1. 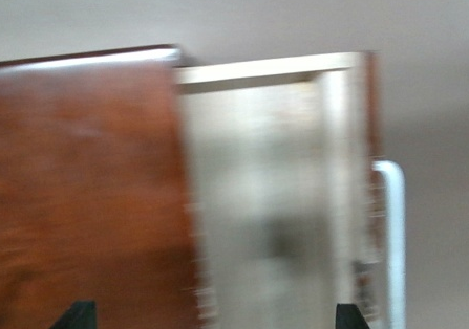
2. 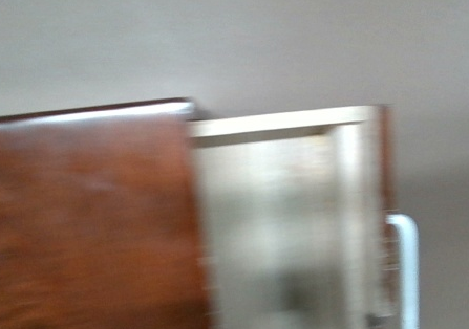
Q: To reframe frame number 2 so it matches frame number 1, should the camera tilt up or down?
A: Down.
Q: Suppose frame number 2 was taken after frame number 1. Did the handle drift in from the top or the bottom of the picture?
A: The top.
